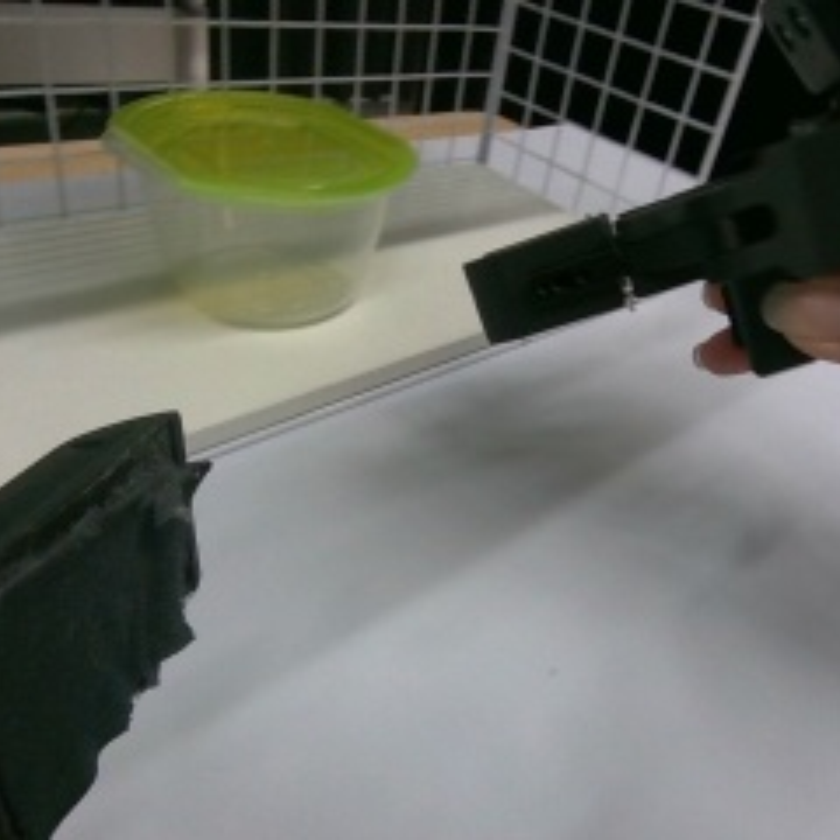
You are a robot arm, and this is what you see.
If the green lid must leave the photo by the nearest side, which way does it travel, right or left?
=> left
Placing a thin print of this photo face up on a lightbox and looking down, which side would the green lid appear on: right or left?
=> left
